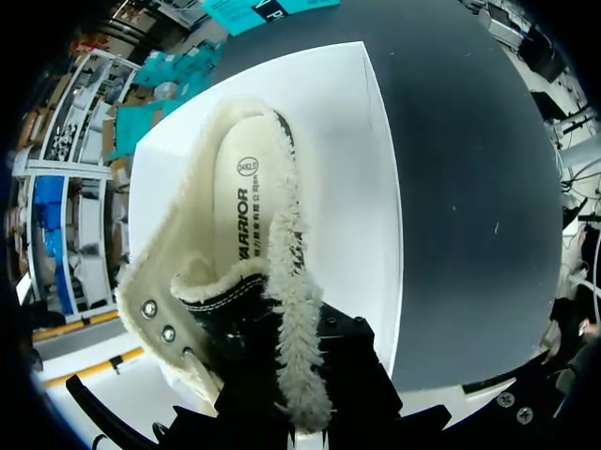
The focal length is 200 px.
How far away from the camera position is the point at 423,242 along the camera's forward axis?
207 millimetres

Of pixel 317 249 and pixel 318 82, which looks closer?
pixel 318 82

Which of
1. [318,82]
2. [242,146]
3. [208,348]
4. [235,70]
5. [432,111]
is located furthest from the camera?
[235,70]

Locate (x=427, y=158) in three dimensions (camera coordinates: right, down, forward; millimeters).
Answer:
(150, -89, 201)

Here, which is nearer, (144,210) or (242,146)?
(242,146)

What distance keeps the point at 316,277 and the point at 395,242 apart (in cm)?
10.7

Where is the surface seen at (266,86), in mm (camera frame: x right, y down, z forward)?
(-35, -127, 138)

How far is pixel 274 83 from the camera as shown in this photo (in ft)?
0.45

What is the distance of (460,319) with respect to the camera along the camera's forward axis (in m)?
0.19

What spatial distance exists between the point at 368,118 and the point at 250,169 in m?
0.17

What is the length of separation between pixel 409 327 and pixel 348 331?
19.5 cm

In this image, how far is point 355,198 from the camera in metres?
0.23

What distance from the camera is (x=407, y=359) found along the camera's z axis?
21.0cm

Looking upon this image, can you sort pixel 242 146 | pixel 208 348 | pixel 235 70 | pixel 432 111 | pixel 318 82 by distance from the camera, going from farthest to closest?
pixel 235 70 → pixel 432 111 → pixel 318 82 → pixel 242 146 → pixel 208 348

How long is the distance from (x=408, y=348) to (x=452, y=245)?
0.15m

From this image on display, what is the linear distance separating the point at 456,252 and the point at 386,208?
0.357ft

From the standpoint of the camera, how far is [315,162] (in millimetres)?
244

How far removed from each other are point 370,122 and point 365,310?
237mm

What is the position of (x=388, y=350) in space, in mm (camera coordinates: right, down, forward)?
(112, 164, 219)

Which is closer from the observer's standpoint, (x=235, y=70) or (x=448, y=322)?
(x=448, y=322)

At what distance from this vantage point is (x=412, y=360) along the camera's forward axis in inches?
8.17

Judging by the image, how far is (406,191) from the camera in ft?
0.70

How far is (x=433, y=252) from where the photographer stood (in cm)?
20.3
